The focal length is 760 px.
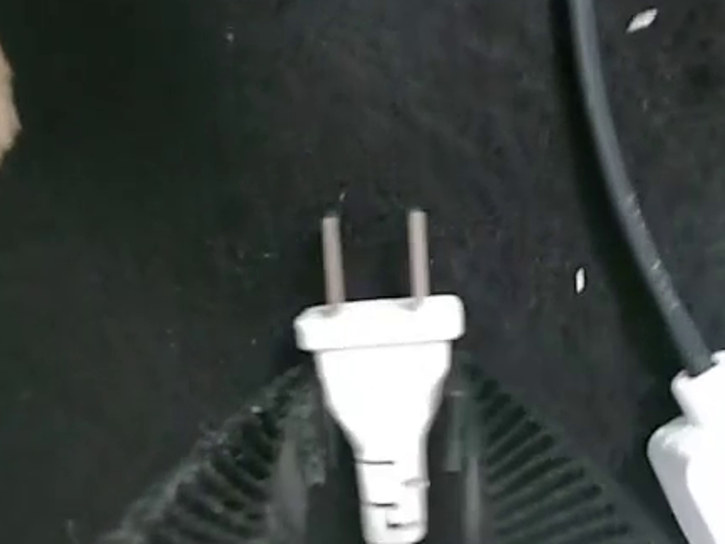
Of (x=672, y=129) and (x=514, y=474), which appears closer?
(x=514, y=474)

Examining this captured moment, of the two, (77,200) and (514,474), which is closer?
(514,474)

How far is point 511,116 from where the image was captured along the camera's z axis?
0.120 m

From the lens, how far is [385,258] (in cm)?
12.3

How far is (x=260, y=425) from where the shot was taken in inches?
4.34

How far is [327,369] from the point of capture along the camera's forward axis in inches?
4.60

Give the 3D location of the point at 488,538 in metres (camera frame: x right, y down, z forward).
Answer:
(0.015, 0.032, 0.090)

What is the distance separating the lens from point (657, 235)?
0.123 meters

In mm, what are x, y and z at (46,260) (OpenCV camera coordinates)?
(-49, -2, 123)

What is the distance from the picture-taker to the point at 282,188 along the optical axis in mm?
121

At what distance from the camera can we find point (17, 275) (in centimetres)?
12.3

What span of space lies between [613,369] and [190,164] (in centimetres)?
7.7

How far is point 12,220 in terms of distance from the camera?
0.400 feet

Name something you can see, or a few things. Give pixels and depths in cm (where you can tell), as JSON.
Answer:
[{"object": "black cord", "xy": [610, 149]}, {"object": "white two-prong plug", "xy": [375, 333], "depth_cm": 11.4}, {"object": "black desk", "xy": [146, 148], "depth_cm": 12.0}]

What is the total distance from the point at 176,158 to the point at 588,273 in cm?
6.8

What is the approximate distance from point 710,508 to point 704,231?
0.044 metres

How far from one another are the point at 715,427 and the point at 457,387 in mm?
41
